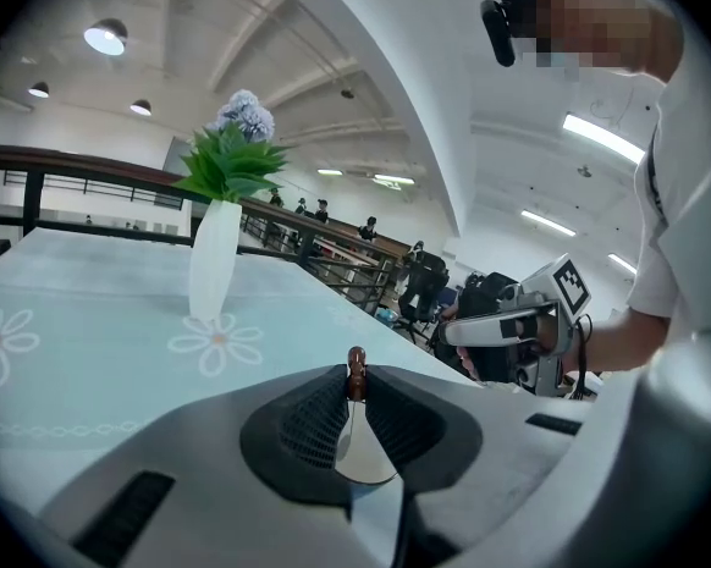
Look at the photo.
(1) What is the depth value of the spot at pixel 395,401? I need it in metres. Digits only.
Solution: 0.078
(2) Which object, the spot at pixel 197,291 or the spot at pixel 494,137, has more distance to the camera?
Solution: spot at pixel 494,137
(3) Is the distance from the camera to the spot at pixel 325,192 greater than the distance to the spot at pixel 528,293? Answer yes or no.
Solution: yes
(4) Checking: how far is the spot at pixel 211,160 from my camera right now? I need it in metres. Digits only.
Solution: 0.180
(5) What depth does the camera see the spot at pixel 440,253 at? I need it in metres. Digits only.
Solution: 4.763
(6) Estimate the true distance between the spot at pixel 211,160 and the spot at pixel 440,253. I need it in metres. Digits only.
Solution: 5.274
